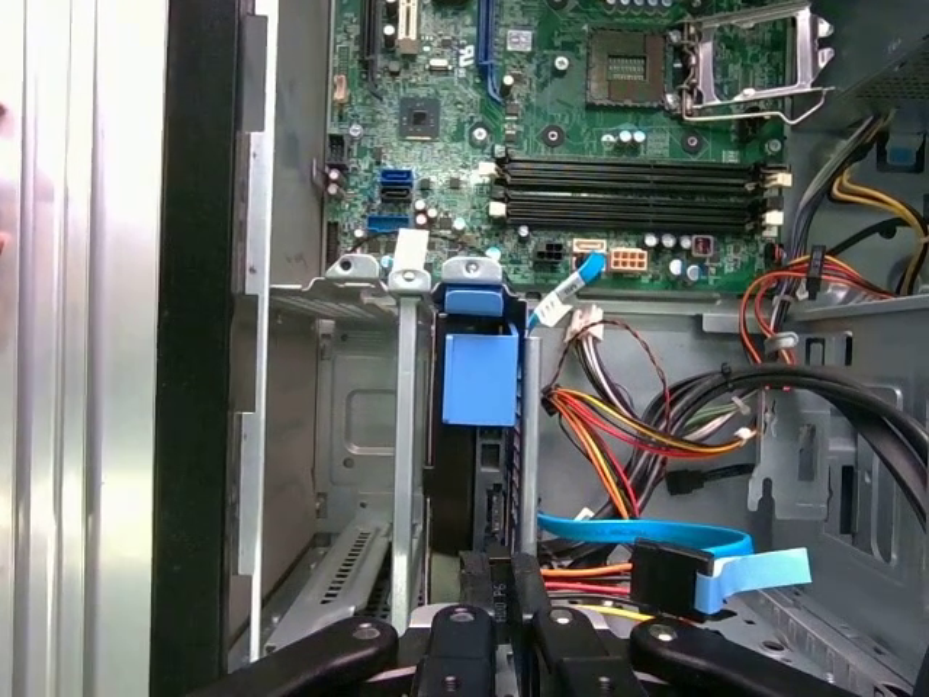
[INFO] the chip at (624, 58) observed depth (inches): 12.0
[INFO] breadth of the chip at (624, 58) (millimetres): 40
